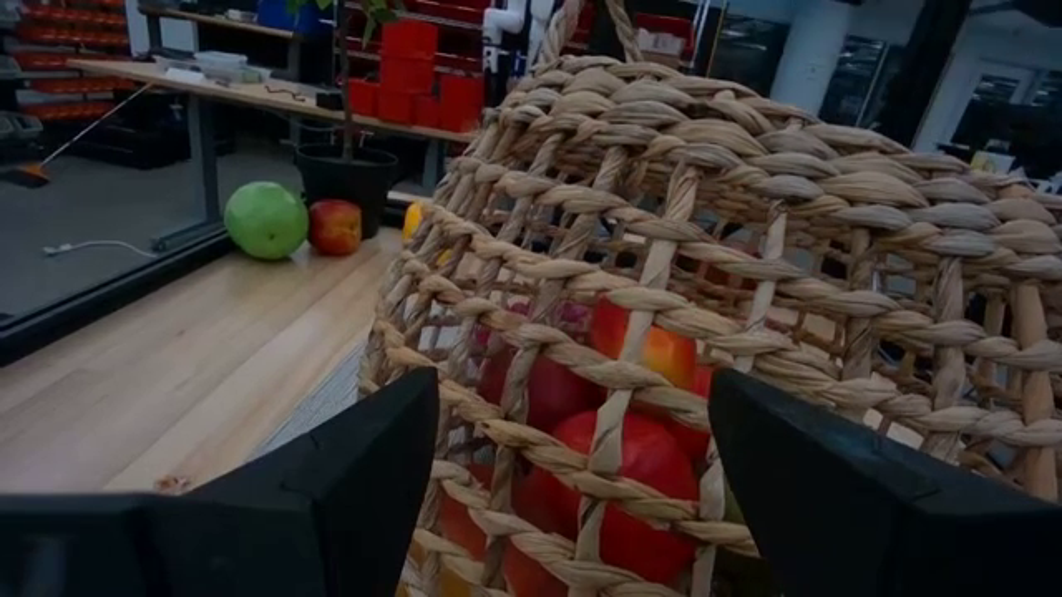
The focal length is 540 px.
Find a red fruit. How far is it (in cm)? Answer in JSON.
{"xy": [334, 214], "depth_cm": 61.4}
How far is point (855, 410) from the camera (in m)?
0.13
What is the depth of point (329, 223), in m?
0.61
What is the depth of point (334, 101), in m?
2.33
